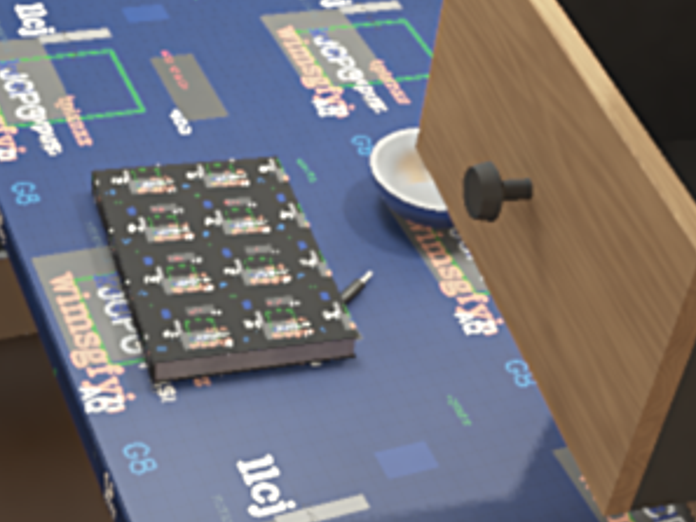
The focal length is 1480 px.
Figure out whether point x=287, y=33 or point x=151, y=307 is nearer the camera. point x=151, y=307
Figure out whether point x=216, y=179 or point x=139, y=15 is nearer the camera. point x=216, y=179
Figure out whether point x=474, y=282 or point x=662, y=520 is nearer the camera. point x=662, y=520
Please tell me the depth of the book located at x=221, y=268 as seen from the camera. 983 millimetres
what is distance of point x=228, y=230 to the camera 1014 millimetres
